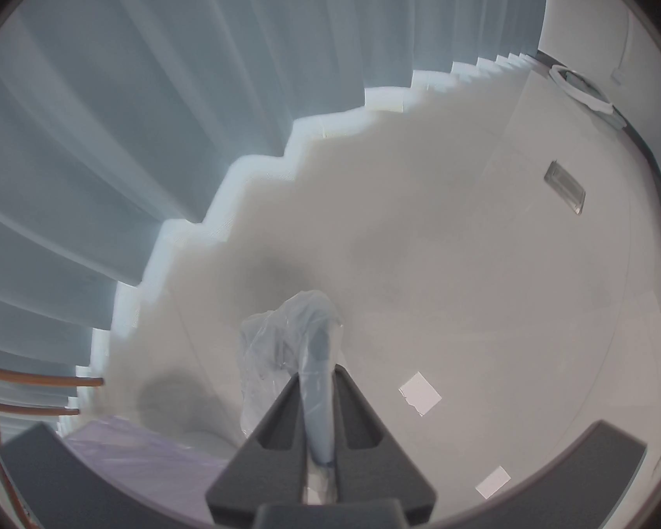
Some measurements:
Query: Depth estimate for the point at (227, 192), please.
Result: ~15.9 in
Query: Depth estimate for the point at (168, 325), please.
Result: ~12.9 in
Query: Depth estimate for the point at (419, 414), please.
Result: ~8.5 in
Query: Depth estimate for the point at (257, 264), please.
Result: ~13.2 in
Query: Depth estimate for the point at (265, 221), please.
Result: ~14.3 in
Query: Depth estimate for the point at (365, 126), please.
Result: ~16.1 in
